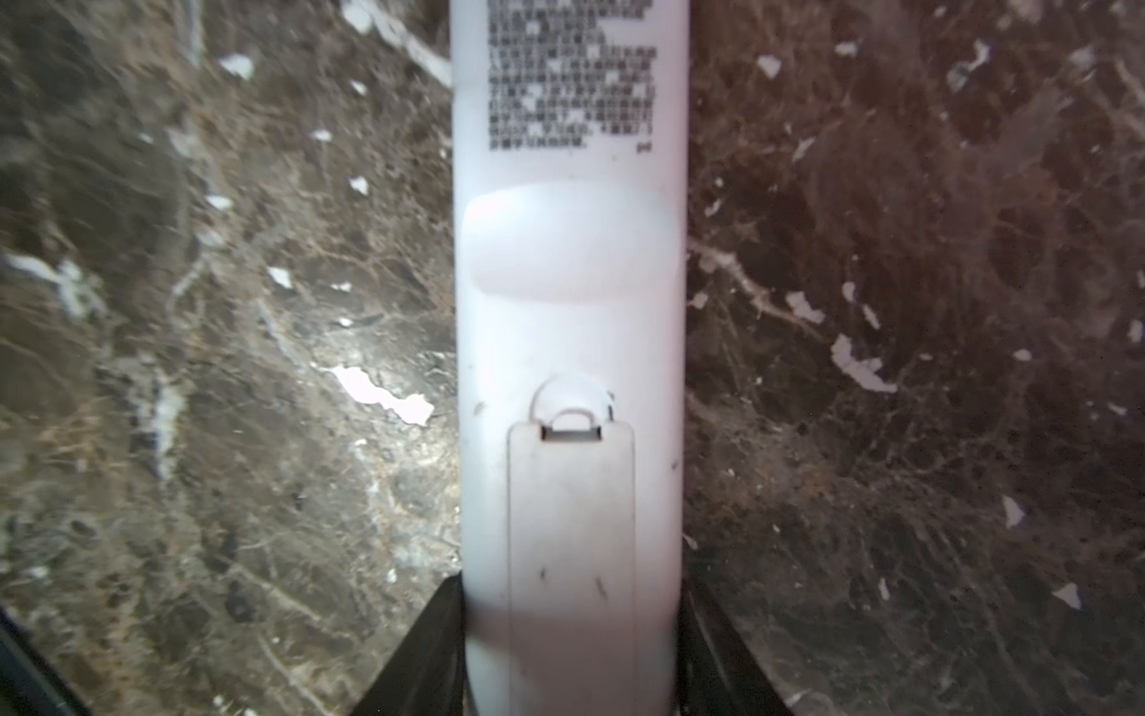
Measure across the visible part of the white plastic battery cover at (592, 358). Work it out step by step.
Real span ≈ 4.5 cm
Endpoints: (458, 358), (683, 358)
Apparent span = 683 - 458 = 225 px
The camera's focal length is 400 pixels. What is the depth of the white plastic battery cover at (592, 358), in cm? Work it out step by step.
Distance from the camera = focal length × real span / apparent span = 400 × 4.5 / 225 = 8.0 cm
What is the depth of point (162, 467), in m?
0.121
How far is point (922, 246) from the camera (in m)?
0.108
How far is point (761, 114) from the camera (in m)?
0.107
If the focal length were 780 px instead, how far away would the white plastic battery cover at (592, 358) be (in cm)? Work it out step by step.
Distance from the camera = focal length × real span / apparent span = 780 × 4.5 / 225 = 15.6 cm
